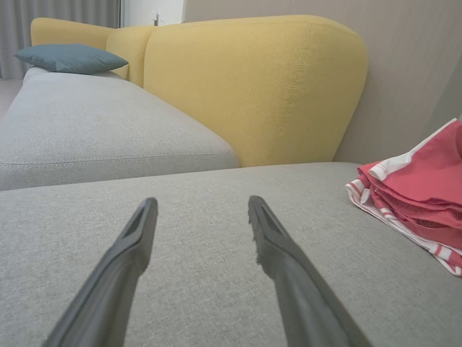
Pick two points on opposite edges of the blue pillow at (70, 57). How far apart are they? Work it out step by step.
Real size: about 64.2 cm
Edge pixels: (16, 54), (127, 62)
Apparent size = sqrt((127 - 16)^2 + (62 - 54)^2) = 111 px
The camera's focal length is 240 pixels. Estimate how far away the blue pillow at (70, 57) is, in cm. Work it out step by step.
Depth = focal length * real size / apparent size = 240 * 64.2 / 111 = 138.8 cm
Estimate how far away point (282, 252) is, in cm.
7.3
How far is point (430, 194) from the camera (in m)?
0.26
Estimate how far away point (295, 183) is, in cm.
36.9
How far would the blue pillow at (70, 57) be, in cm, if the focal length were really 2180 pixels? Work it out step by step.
Depth = focal length * real size / apparent size = 2180 * 64.2 / 111 = 1260.9 cm
